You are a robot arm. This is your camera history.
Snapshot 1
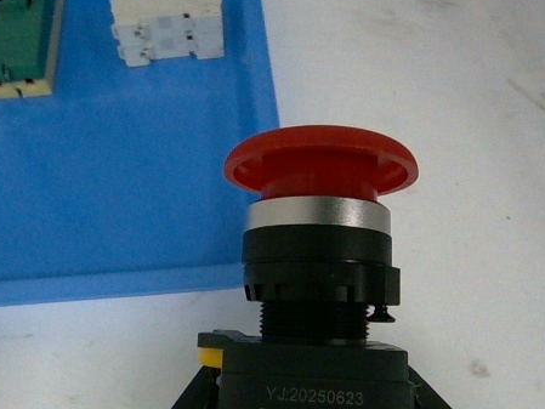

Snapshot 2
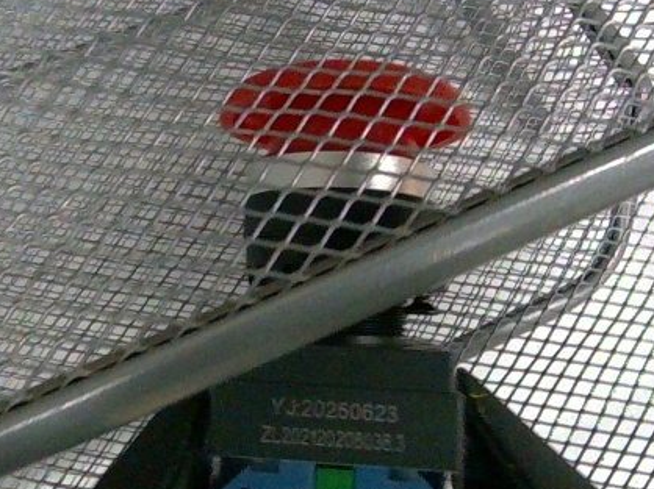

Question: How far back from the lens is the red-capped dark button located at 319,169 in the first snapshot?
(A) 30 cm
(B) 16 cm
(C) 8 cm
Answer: (C)

